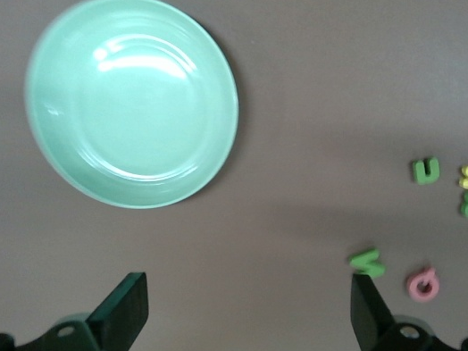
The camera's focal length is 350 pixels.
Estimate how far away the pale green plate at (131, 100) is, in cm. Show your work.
Real size: about 20.0 cm
Edge pixels: (26, 101), (237, 101)
Apparent size = 237 - 26 = 211 px
Distance from the camera = focal length * real size / apparent size = 350 * 20.0 / 211 = 33.2 cm
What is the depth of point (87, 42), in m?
0.329
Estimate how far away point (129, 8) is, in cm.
31.5
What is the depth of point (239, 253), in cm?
38.2
